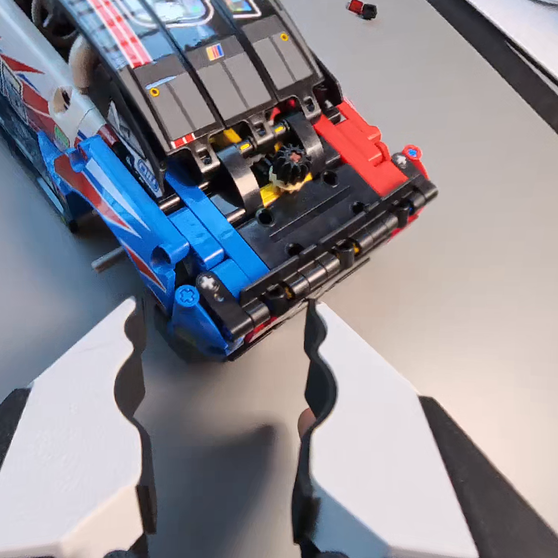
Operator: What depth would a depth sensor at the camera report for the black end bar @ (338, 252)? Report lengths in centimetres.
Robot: 14.5 centimeters
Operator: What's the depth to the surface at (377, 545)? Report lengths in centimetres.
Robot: 6.0 centimeters
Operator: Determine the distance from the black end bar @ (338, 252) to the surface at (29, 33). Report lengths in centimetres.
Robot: 13.4 centimeters
